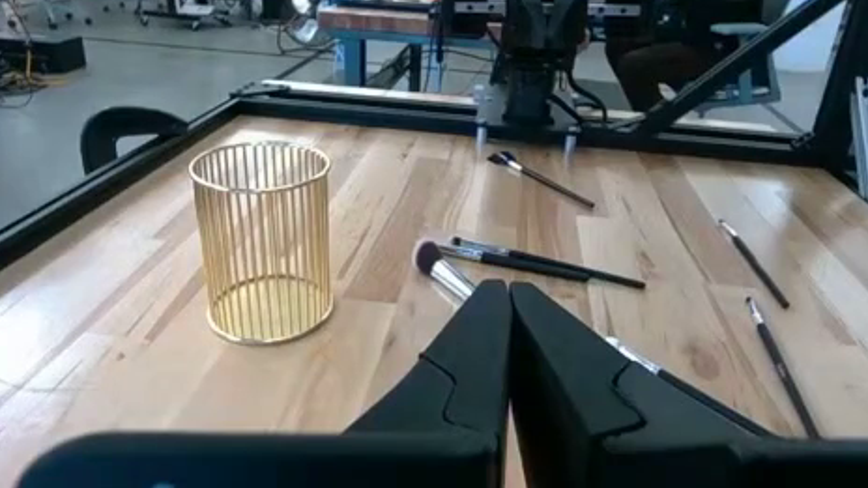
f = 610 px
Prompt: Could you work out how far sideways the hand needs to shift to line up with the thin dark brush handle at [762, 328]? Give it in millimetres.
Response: 192 mm right

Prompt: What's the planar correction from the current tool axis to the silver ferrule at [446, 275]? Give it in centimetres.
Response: 2.2 cm left; 13.7 cm down

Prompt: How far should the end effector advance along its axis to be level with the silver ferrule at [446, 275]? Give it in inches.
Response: 11.6 in

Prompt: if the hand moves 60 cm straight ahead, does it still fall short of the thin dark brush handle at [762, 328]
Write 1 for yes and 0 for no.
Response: 0

